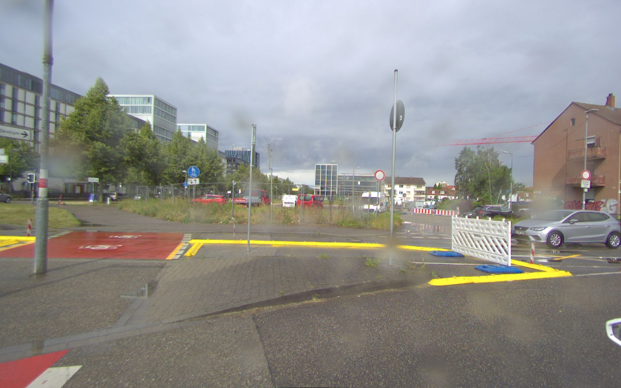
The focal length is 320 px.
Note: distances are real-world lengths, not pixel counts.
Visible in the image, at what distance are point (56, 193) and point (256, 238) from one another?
17.7 ft

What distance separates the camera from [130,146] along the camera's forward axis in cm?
3792

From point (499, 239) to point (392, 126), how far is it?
146 inches

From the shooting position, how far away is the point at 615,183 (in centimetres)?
3238

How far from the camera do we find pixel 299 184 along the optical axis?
16.1 m

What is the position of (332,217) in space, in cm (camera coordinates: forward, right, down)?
(1665, 101, 106)

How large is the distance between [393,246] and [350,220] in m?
6.49

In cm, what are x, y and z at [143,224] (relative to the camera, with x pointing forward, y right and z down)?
(1334, -709, 114)

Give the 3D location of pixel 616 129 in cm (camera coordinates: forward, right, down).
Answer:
(3234, 3086, -649)

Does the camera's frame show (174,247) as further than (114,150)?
No

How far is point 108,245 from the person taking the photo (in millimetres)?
8053

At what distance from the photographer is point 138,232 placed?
35.9 ft

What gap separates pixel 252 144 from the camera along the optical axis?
858cm

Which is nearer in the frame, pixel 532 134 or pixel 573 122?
pixel 573 122

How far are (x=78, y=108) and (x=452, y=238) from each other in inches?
1740

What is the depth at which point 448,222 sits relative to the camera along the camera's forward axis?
883 centimetres

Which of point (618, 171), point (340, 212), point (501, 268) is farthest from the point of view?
point (618, 171)

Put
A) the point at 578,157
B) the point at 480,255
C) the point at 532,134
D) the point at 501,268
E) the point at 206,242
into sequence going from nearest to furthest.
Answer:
the point at 501,268 → the point at 480,255 → the point at 206,242 → the point at 578,157 → the point at 532,134

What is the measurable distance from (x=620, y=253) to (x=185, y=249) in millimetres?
13298

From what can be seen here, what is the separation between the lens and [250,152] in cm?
844

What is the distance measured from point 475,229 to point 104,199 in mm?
44112

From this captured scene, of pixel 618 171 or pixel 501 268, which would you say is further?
pixel 618 171

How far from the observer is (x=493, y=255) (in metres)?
7.52
